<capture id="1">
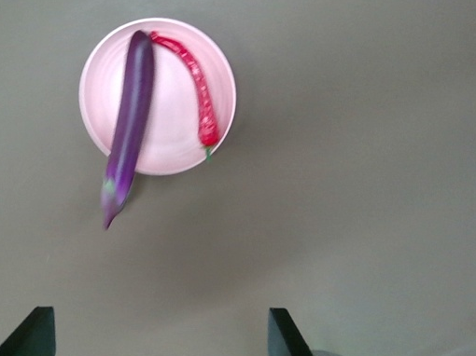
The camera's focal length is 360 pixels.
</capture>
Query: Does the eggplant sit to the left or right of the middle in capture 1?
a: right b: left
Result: b
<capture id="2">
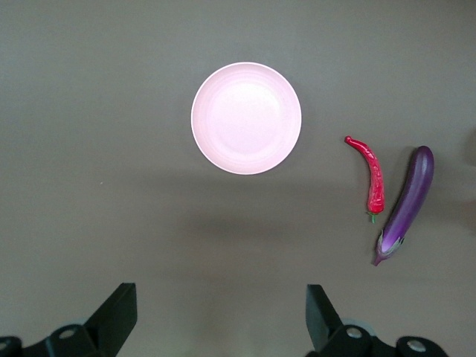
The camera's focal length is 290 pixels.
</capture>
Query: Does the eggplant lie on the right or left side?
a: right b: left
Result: a
